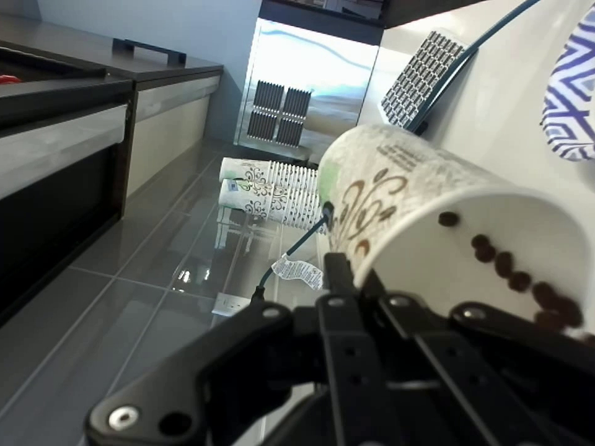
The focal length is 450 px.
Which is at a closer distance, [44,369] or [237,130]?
[44,369]

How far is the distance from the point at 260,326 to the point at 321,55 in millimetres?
1938

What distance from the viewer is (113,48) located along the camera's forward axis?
5.163 feet

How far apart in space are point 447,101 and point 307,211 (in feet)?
1.28

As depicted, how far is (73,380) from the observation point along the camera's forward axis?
599mm

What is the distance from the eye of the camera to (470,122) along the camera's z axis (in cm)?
73.1

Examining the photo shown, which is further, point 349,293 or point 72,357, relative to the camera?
point 72,357

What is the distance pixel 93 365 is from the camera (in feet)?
2.08

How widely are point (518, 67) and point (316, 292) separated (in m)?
0.59

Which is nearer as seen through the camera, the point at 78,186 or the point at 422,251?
the point at 422,251

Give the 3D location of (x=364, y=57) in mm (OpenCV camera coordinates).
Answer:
(272, -675, 1888)

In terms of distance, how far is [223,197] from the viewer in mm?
1083

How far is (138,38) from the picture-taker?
2.18 m

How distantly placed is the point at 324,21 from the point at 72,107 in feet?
4.38

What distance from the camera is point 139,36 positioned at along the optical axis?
7.150 feet

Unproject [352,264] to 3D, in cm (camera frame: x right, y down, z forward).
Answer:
(1.9, 1.4, 15.7)

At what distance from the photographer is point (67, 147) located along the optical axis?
0.74 meters

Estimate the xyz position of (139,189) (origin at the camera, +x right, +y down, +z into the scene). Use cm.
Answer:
(-48.8, -10.4, 137.0)

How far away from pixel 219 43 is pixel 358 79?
72.9cm

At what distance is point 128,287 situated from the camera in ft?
2.78

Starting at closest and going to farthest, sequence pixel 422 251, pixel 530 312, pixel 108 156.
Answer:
pixel 530 312, pixel 422 251, pixel 108 156

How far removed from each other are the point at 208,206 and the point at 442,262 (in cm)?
123.8

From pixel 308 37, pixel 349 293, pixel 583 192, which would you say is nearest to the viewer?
pixel 349 293
